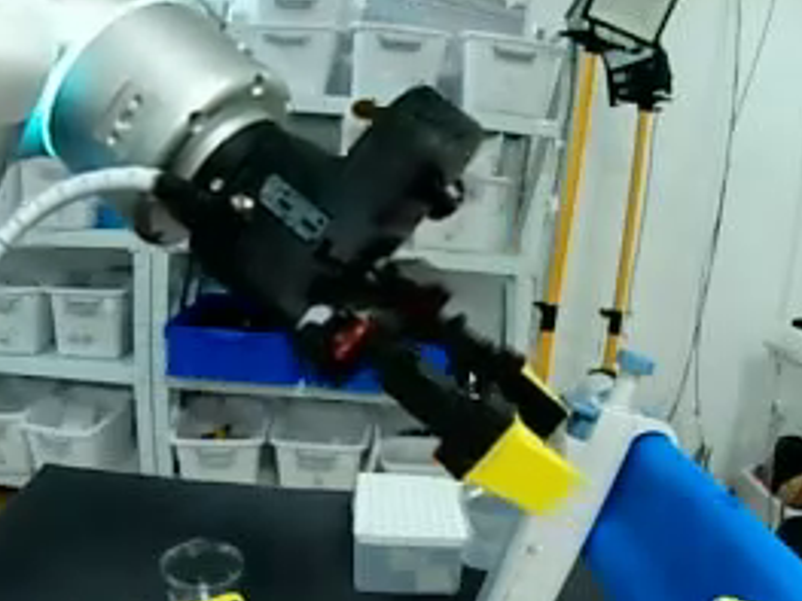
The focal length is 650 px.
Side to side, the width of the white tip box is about 106 millimeters.
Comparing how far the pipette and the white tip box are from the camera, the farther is the white tip box.
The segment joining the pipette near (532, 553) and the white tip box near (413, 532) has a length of 303 millimeters.
